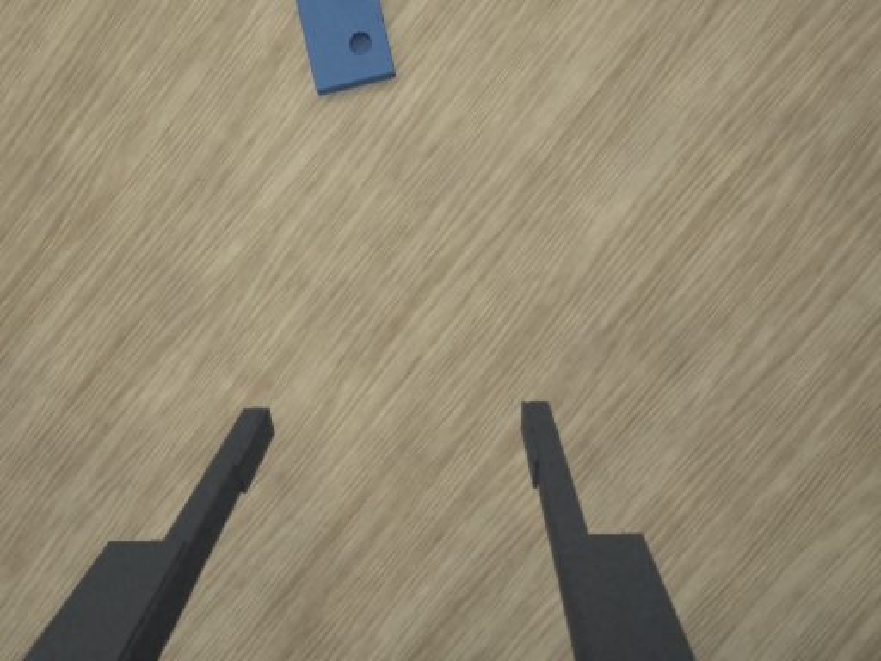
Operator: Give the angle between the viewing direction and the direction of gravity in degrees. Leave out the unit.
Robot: 4
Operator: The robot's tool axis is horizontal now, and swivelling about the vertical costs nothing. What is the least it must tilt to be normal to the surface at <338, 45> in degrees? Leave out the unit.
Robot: 90
